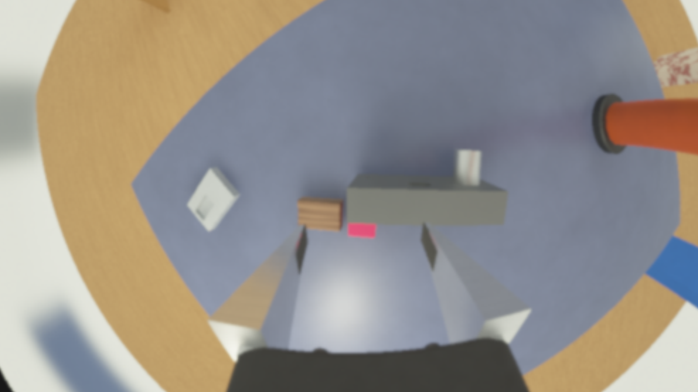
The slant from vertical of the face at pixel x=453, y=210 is 90°.
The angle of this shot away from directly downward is 15°.
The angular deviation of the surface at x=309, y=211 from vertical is 90°.
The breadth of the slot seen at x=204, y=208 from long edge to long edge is 2.0 centimeters.
